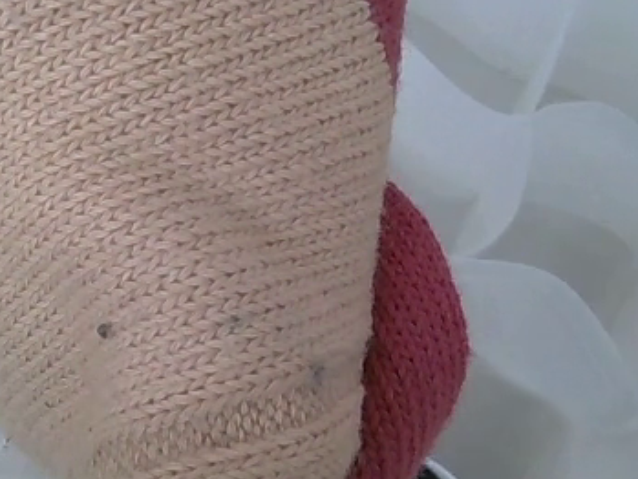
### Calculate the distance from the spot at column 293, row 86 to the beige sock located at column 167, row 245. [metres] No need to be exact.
Roughly 0.02 meters in a straight line.

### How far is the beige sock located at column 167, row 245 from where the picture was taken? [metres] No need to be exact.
About 0.06 meters from the camera.

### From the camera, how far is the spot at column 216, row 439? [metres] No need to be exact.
Looks like 0.06 meters.

